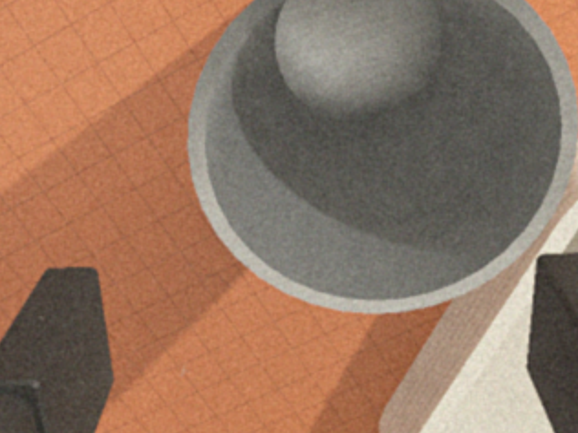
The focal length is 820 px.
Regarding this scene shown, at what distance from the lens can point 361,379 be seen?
26.3 cm

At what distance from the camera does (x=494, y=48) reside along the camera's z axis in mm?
167

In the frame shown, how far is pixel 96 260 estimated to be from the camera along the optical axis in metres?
0.24

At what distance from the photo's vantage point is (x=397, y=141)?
20.5 cm

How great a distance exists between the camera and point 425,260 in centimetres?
16.6

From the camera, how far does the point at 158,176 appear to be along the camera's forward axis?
9.10 inches

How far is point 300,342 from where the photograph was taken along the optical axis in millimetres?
257

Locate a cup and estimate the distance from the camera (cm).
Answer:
(383,130), 21.2 cm

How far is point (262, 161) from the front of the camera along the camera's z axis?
0.584 feet
